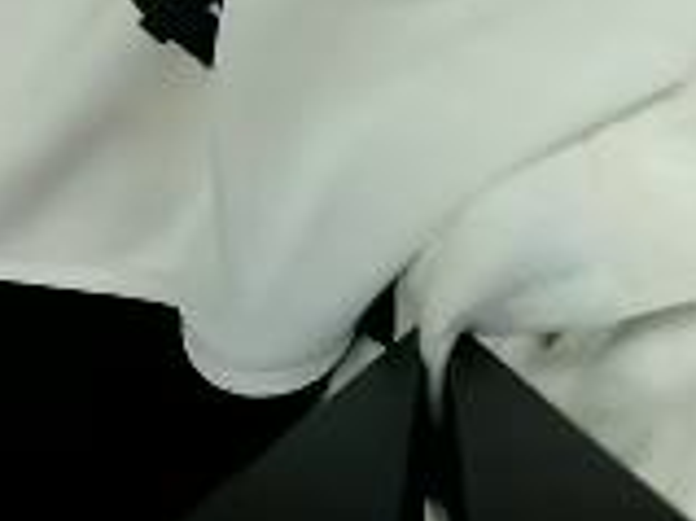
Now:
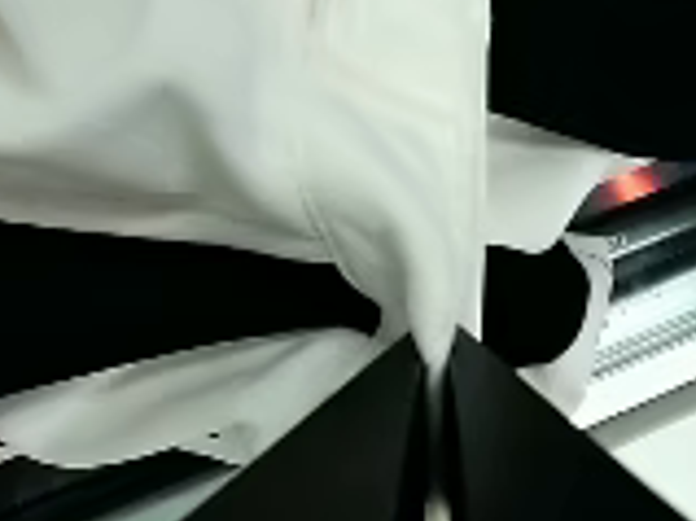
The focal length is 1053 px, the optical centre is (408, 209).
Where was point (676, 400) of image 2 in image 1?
out of view
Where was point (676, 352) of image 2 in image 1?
out of view
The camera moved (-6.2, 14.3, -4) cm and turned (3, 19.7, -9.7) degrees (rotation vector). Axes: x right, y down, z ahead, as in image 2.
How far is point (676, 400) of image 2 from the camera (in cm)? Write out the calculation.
In image 1: out of view, so can't triangulate
Estimated depth ≈ 34.1 cm
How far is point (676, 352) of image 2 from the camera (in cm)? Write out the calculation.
In image 1: out of view, so can't triangulate
Estimated depth ≈ 33.7 cm
